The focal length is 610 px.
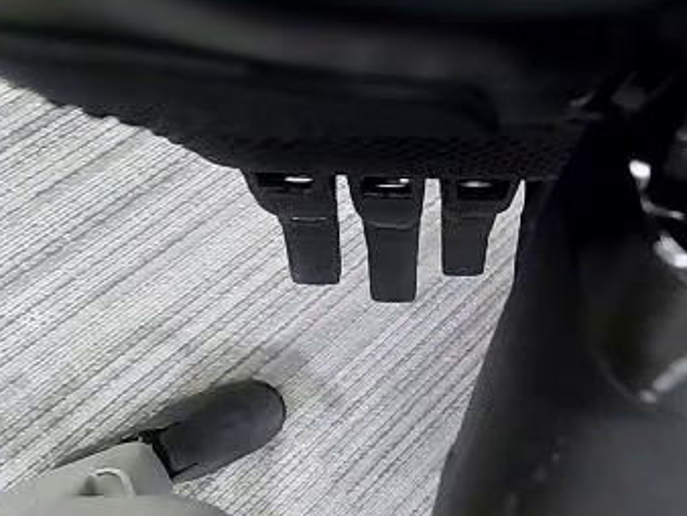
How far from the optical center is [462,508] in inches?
3.04

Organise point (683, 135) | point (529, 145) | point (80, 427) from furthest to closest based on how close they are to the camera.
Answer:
point (80, 427) → point (529, 145) → point (683, 135)

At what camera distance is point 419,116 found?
0.07m

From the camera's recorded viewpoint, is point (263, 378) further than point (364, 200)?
Yes

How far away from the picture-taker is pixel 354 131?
0.242ft

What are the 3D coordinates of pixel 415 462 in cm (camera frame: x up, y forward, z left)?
(-21.3, 63.1, -7.5)

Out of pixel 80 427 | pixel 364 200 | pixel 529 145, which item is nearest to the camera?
pixel 529 145

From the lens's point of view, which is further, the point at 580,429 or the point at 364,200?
the point at 364,200

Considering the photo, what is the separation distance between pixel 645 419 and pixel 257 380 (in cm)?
57.1

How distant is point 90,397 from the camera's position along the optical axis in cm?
58.7

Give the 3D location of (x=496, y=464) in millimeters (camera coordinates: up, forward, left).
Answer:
(-24, 70, -18)

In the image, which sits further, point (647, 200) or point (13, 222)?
point (13, 222)

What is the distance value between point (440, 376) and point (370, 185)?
55.1 cm

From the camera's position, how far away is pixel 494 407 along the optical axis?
71 millimetres

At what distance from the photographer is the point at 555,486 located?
0.206 feet

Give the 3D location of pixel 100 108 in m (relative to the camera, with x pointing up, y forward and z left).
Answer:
(0.016, 0.074, 0.026)

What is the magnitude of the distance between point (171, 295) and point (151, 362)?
0.06 meters

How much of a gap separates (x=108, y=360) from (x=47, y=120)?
0.23 meters

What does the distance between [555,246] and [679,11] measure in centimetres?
2.4

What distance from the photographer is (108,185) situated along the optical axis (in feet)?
2.06

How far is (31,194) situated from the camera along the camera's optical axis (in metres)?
0.61

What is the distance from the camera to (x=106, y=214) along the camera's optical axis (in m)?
0.62
